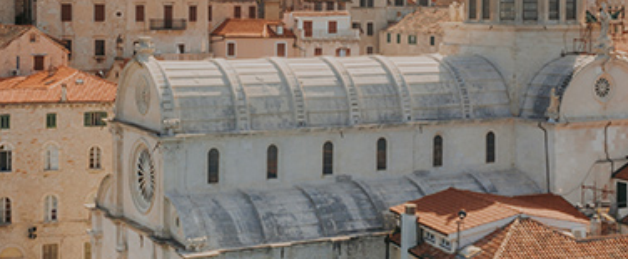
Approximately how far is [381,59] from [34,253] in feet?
60.4

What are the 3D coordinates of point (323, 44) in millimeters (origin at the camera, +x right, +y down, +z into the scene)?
(608, -5615, 75757)

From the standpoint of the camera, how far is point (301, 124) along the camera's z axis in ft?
133

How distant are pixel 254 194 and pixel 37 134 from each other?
14963 millimetres

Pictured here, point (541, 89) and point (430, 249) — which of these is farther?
point (541, 89)

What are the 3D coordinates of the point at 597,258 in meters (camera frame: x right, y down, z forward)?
(8.42, 3.82, 34.29)

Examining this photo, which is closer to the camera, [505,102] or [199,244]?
[199,244]

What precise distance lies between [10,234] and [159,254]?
14806 millimetres

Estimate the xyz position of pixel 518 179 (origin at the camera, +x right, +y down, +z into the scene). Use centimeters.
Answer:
(777, 190, 4372)

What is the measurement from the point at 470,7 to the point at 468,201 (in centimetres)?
1176

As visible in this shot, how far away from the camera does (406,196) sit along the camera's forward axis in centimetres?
4070

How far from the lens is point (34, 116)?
50.0 m

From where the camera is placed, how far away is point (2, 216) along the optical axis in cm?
5046

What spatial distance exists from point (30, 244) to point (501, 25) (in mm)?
22625

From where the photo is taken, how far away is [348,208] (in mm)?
39352

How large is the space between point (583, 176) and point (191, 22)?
105 ft

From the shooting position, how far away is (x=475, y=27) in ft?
151

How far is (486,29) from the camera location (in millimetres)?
45523

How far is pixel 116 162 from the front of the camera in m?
42.7

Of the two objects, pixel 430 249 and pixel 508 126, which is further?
pixel 508 126

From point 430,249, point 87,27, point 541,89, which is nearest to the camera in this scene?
point 430,249

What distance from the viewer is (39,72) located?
192 feet

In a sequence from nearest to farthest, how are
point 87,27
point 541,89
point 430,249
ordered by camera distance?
point 430,249
point 541,89
point 87,27
